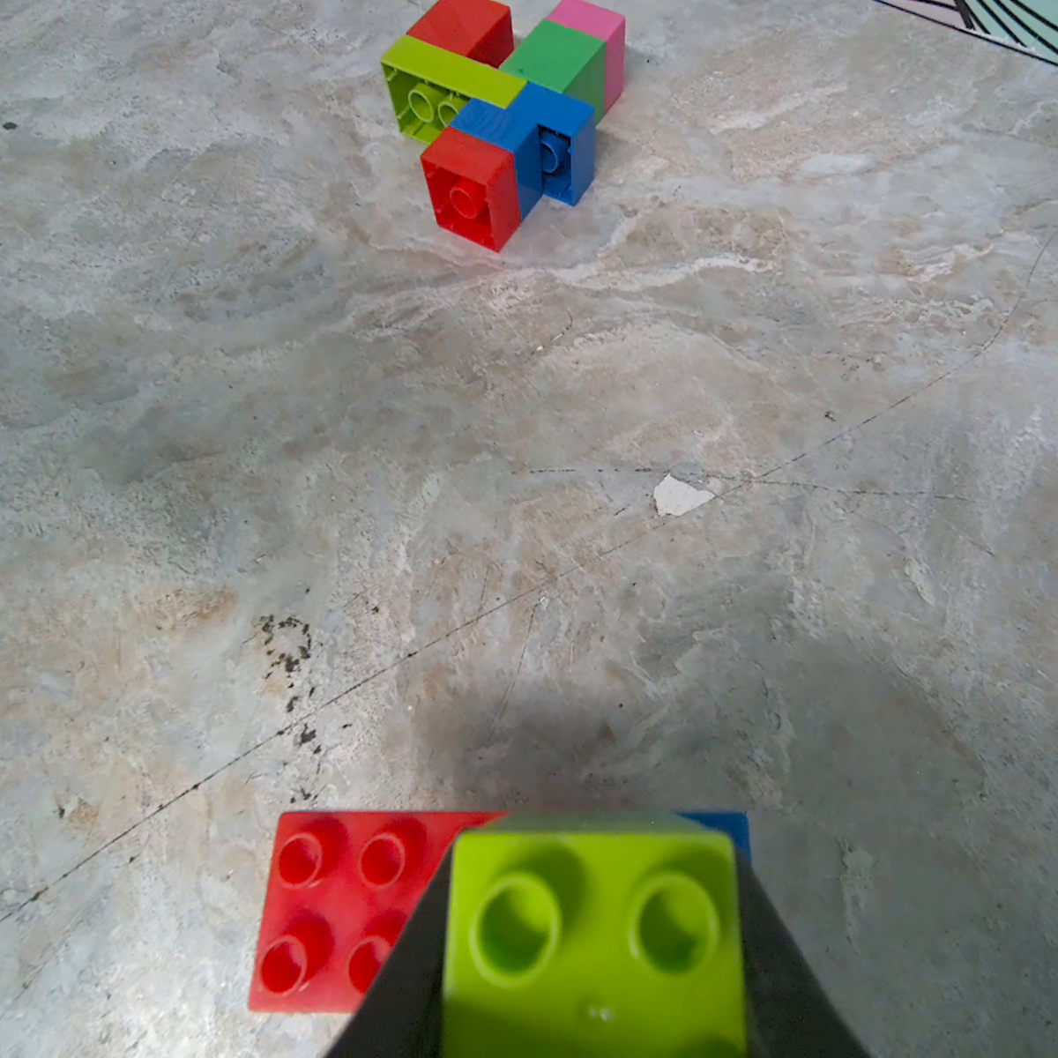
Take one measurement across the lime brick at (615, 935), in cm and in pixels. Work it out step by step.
Real size ≈ 3.0 cm
Edge pixels: (448, 935), (740, 935)
Apparent size = 740 - 448 = 292 px
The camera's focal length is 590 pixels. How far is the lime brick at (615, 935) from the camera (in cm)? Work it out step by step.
Distance = focal length × real size / apparent size = 590 × 3.0 / 292 = 6.1 cm
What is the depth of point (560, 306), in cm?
25.0
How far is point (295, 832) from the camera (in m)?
0.116
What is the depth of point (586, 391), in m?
0.234
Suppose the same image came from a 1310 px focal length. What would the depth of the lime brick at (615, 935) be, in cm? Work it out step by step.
Distance = focal length × real size / apparent size = 1310 × 3.0 / 292 = 13.5 cm
